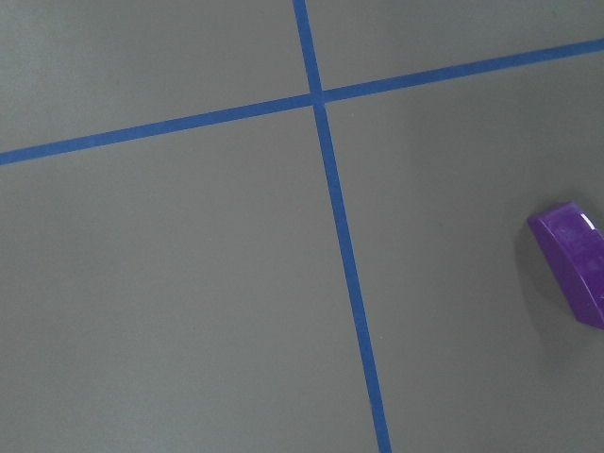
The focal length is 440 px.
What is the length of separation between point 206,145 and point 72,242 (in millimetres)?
137

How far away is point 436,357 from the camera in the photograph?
361 mm

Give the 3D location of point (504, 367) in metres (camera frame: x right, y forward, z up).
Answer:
(0.166, 0.361, -0.114)

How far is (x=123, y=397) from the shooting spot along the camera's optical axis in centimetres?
36.2

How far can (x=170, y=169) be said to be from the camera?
1.193 feet

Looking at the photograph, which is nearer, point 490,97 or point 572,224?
point 572,224

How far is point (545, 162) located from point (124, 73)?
1.170ft

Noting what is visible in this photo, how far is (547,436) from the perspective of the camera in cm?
36.1

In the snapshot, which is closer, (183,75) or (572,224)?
(572,224)

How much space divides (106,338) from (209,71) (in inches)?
9.33

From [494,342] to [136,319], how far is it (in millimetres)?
296

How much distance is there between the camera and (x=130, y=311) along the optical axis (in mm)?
363

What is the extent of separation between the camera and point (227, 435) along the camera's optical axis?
0.36m

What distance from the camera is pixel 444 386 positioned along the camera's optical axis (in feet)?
1.19

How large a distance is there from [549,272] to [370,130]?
0.19 m

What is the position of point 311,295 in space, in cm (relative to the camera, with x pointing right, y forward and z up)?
(0.8, 36.2, -5.5)

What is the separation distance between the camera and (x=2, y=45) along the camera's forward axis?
36.6cm

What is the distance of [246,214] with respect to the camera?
0.36 m

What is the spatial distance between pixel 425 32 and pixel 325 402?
31.7 cm

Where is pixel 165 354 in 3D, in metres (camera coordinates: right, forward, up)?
(-0.113, 0.362, -0.103)

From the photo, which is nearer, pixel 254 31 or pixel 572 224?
pixel 572 224
